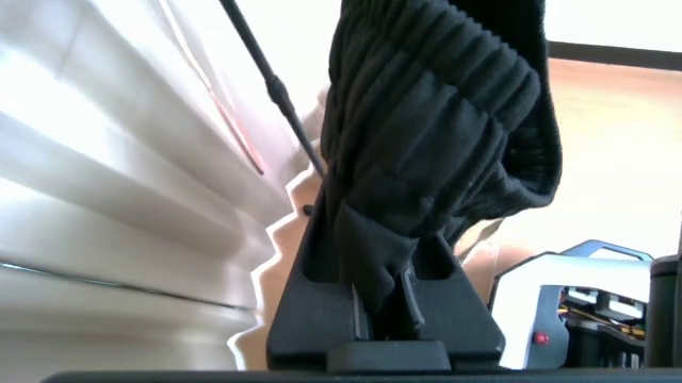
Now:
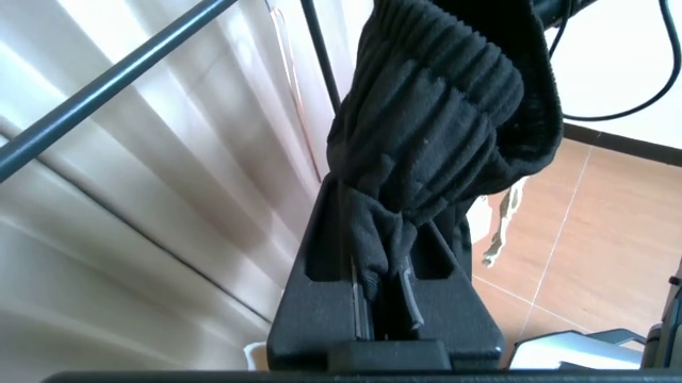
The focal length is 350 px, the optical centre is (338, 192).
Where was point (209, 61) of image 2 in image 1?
[71, 28]
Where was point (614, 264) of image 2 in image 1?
[572, 174]
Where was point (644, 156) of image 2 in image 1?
[586, 59]
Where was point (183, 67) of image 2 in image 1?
[34, 43]
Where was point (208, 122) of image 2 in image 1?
[100, 112]
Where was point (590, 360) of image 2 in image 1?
[568, 277]
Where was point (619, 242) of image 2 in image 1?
[574, 151]
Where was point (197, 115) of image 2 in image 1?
[80, 105]
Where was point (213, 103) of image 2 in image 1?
[99, 86]
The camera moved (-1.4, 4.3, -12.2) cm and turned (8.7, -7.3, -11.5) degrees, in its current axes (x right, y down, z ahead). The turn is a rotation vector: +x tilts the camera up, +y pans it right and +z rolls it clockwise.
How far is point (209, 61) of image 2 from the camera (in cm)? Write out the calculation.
Match in image 1: (71, 28)
Lens distortion: small
Without the rotation = (71, 28) rotated by (-8.7, 7.3, 11.5) degrees = (176, 60)
Shift in x = 176 − 209 = -33 px
Pixels from centre = 176 − 338 = -162 px
Depth = (focal length × move right − pixels from centre × move ahead) / shift = (350 × (-1.4) − (-162) × (-12.2)) / (-33) = (-490 − 1976.4) / (-33) = -2466.4 / (-33) = 74.7 cm
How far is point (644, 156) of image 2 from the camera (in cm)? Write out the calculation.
Match in image 1: (586, 59)
Lens distortion: small
Without the rotation = (586, 59) rotated by (-8.7, 7.3, 11.5) degrees = (668, 165)
Shift in x = 668 − 644 = 24 px
Pixels from centre = 668 − 338 = 330 px
Depth = (focal length × move right − pixels from centre × move ahead) / shift = (350 × (-1.4) − 330 × (-12.2)) / 24 = (-490 − (-4026)) / 24 = 3536 / 24 = 147.3 cm
